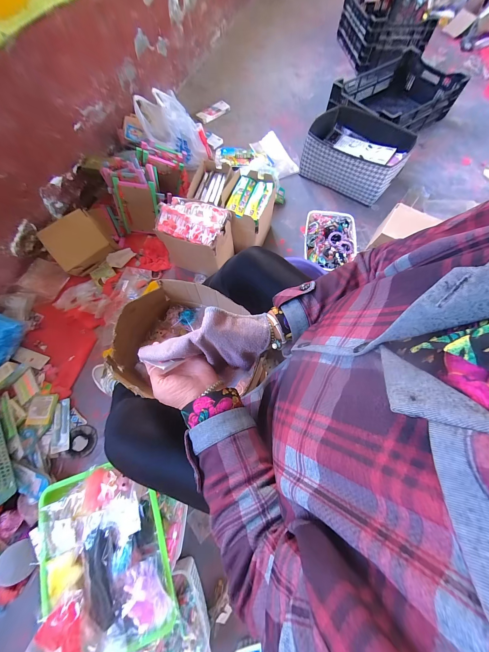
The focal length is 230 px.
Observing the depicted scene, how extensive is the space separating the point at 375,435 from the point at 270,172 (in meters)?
1.194

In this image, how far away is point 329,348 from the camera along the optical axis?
237mm

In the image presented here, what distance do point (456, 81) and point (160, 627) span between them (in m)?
2.350

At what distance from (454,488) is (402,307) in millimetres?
141

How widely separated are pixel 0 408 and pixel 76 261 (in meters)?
0.568

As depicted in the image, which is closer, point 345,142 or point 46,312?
point 46,312

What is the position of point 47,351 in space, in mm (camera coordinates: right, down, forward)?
(-729, 96, 848)

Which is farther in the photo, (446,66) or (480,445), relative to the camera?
(446,66)

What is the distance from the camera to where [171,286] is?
67.8cm

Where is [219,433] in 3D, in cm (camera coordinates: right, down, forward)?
(-3.1, 13.2, 28.1)

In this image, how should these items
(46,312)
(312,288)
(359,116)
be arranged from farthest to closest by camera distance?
(359,116) → (46,312) → (312,288)

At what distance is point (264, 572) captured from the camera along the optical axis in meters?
0.210

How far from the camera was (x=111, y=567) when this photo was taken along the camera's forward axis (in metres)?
0.455

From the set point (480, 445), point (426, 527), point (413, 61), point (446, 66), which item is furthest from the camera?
point (446, 66)

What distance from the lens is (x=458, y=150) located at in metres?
1.277

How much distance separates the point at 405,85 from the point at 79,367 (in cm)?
231.7

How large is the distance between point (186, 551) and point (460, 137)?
2.311 meters

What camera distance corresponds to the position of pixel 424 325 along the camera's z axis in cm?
15.4

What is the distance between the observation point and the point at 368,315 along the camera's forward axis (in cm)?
23.1

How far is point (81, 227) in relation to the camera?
90.9cm

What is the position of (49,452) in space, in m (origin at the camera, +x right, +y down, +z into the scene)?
(-0.611, 0.394, 0.717)

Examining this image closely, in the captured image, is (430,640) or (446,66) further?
(446,66)

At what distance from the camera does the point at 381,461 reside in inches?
5.55
